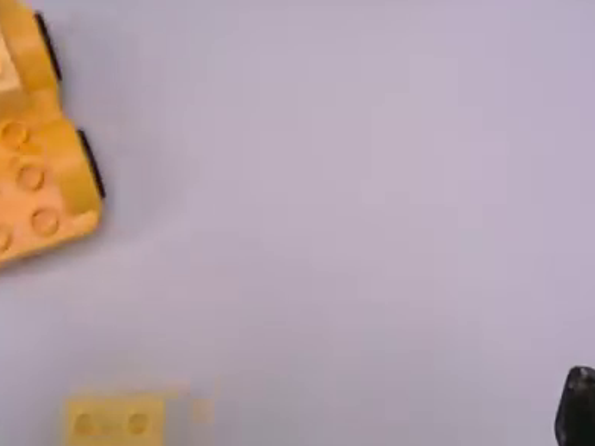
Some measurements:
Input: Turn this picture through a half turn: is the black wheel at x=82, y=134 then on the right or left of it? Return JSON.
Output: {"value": "right"}
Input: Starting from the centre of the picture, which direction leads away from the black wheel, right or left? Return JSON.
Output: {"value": "right"}
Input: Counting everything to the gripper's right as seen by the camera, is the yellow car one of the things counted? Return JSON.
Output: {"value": "no"}
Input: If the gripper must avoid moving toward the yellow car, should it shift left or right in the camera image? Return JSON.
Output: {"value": "right"}
